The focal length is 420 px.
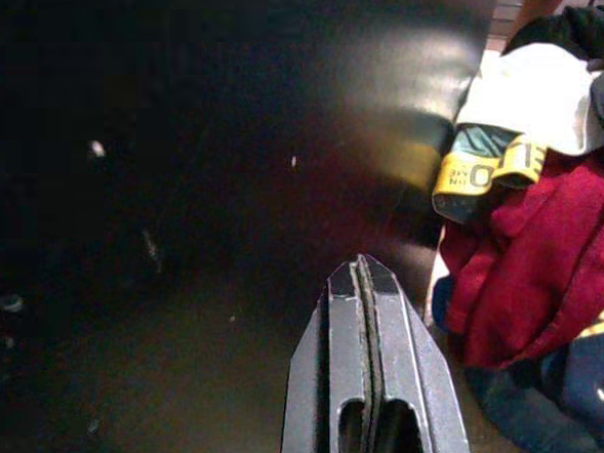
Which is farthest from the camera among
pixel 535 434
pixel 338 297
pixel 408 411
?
pixel 535 434

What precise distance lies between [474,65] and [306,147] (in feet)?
0.893

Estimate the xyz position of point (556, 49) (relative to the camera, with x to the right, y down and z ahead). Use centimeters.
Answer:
(21.2, -14.8, 34.5)

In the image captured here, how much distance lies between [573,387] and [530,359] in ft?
0.139

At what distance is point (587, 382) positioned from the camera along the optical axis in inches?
11.29

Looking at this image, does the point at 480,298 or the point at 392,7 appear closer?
the point at 392,7

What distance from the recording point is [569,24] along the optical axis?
1.146 feet

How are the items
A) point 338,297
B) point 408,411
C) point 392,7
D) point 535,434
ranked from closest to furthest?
point 408,411
point 338,297
point 392,7
point 535,434

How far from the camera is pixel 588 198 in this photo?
0.281m

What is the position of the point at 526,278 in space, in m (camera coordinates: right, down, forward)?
(0.167, 0.039, 0.310)

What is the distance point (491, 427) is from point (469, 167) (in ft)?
1.314

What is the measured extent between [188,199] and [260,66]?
0.035 m

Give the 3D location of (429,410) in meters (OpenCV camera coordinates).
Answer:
(0.020, 0.029, 0.066)

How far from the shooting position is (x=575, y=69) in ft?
1.054

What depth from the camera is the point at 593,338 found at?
287mm

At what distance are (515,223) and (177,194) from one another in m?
0.288

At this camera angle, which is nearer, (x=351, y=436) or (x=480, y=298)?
(x=351, y=436)

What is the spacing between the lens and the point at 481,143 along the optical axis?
31.8 centimetres

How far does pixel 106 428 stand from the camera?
9.1 cm

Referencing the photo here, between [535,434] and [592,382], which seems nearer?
[592,382]

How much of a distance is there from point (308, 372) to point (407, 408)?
18mm

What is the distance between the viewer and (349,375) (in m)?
0.071

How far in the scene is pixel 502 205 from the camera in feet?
1.032
